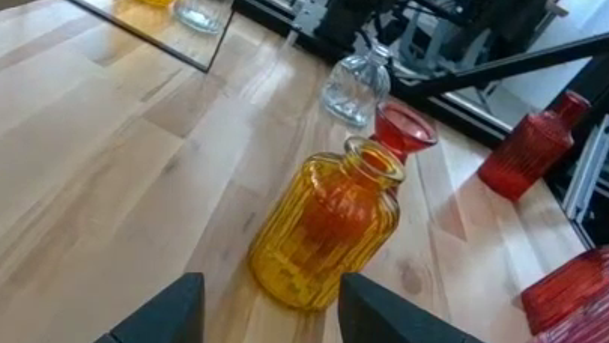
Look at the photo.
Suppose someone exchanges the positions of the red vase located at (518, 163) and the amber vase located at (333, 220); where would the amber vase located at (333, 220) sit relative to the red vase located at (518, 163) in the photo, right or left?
Right.
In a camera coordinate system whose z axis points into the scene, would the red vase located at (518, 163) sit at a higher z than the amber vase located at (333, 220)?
Yes.
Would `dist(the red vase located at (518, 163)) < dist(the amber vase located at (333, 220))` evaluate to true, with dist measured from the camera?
No.
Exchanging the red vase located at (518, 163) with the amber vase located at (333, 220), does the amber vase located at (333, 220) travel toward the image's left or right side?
Right.
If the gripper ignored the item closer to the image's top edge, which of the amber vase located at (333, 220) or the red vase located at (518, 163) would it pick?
The amber vase.
